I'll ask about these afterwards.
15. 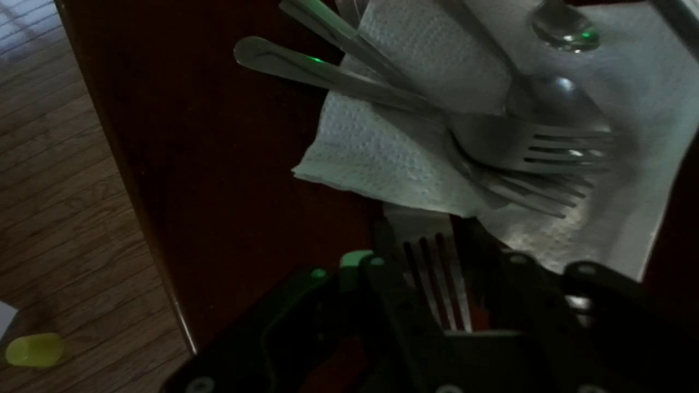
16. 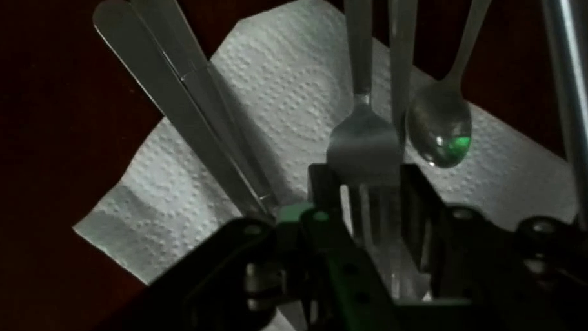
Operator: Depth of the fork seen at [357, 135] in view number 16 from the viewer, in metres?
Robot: ~0.182 m
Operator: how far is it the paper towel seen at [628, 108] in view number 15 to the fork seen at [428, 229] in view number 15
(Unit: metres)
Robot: ~0.103 m
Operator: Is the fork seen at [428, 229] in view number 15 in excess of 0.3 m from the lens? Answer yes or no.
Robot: no
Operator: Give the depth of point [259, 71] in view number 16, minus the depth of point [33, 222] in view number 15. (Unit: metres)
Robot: -0.866 m
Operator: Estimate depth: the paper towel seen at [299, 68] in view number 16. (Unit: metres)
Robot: ~0.208 m
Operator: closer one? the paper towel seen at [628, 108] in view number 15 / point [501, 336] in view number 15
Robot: point [501, 336] in view number 15
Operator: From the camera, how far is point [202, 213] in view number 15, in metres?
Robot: ~0.193 m
